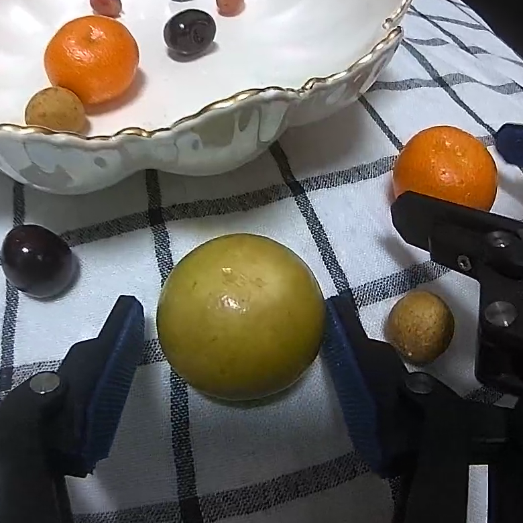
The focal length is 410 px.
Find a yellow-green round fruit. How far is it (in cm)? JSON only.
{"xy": [241, 310], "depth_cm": 9.4}
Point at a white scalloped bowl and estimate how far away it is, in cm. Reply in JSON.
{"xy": [316, 35], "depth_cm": 22.1}
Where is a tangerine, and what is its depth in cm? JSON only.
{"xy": [92, 56], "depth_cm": 17.3}
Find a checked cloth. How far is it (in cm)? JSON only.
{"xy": [193, 513], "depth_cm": 9.4}
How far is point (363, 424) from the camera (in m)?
0.074
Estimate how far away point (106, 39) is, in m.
0.177
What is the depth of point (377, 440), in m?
0.065
